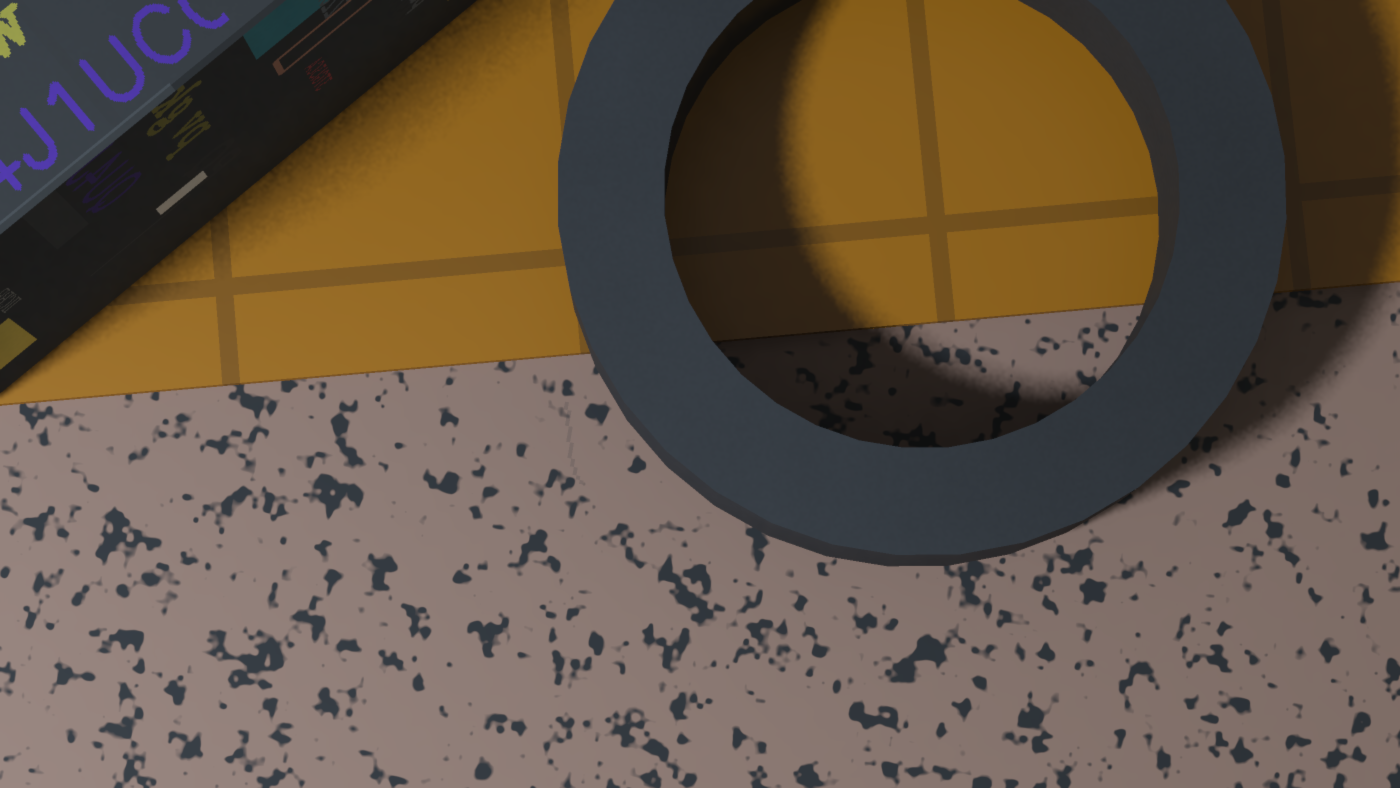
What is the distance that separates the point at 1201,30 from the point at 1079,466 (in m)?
0.067

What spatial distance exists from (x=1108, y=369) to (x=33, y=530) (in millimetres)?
165

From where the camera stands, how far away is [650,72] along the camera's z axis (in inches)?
21.38

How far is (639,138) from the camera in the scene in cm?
54.2

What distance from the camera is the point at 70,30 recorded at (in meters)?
0.487

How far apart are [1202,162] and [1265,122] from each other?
11 millimetres

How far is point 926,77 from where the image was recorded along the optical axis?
0.567 m

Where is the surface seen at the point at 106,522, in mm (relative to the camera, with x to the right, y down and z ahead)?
(-91, 20, 561)

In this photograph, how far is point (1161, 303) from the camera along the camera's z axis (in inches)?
21.23

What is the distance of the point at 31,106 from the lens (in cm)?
48.5

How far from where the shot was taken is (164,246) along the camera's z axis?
0.556m

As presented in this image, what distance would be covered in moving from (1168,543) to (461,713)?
111mm

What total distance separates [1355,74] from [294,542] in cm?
17.8

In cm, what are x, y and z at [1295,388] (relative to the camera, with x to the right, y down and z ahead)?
(9.1, -0.1, 56.4)

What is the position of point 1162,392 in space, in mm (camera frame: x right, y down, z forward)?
(68, 0, 538)

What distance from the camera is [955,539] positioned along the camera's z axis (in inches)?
21.07

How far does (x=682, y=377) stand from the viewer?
0.538m

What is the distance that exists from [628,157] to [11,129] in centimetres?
9.8
